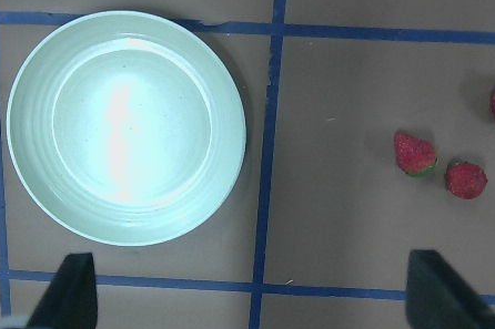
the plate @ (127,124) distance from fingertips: 30 centimeters
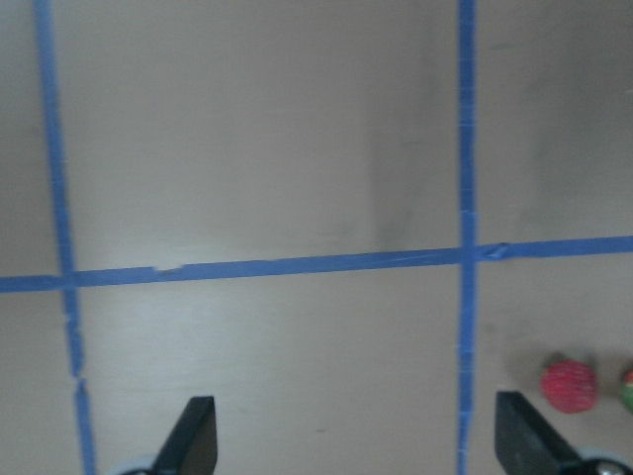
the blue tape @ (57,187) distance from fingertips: 22 centimeters
